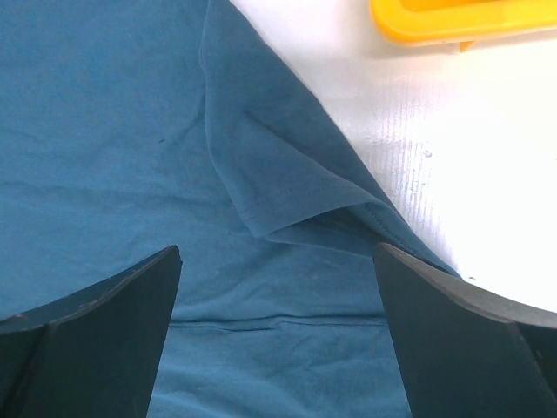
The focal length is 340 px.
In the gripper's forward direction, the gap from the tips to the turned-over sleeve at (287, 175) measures 0.056 m.
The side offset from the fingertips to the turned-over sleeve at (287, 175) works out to 0.006 m to the right.
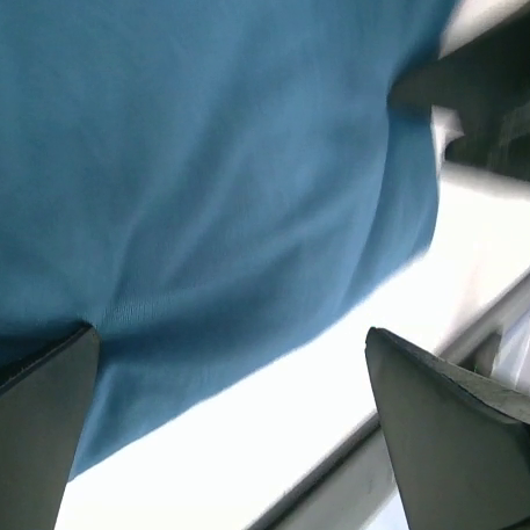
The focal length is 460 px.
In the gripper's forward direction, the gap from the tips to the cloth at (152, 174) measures 0.033 m.
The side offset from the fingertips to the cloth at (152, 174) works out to 0.024 m to the left.
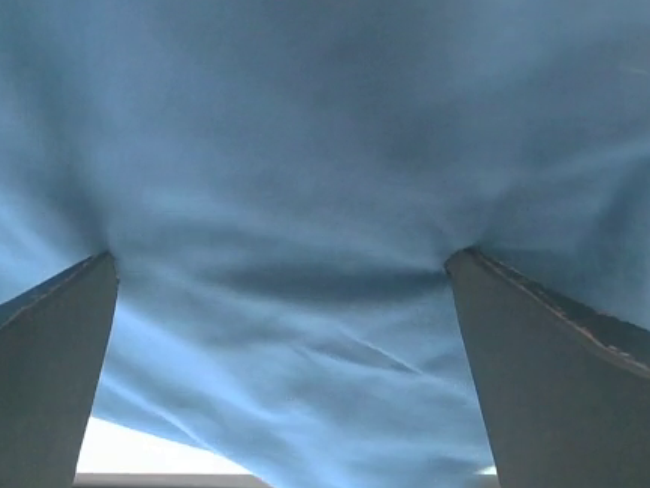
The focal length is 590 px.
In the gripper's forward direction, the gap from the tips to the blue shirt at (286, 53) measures 0.012 m.
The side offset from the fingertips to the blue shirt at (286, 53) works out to 0.001 m to the right.
